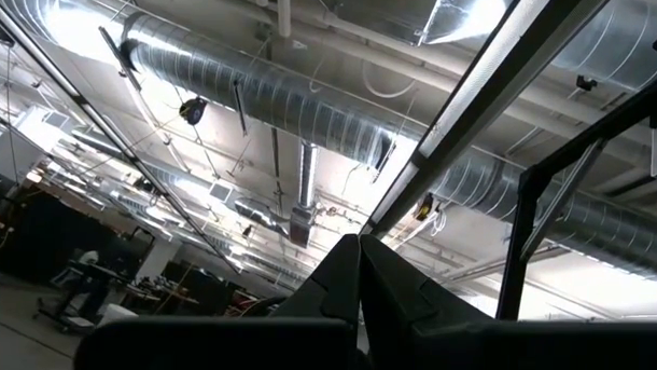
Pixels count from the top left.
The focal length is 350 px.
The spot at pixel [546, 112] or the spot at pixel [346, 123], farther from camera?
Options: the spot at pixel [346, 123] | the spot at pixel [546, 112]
the spot at pixel [346, 123]
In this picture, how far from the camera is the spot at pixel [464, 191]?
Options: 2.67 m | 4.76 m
2.67 m
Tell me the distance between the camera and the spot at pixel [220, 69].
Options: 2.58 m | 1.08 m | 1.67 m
2.58 m
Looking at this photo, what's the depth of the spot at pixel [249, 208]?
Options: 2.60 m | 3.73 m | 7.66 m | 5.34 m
5.34 m
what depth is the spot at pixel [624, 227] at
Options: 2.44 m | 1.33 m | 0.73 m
2.44 m
